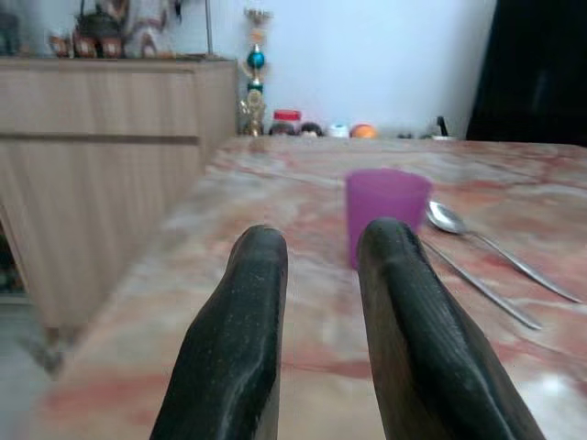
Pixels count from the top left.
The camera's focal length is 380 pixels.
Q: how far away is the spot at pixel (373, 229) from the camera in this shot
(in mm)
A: About 100 mm from the camera.
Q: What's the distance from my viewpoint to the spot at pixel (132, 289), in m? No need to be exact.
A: Approximately 0.31 m.
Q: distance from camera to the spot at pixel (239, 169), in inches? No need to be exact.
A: Somewhere near 25 in.
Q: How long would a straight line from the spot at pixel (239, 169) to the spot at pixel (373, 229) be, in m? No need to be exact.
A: I'd say 0.56 m.
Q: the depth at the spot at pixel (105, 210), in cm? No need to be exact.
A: It's roughly 97 cm from the lens.
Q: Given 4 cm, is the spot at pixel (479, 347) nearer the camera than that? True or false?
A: false
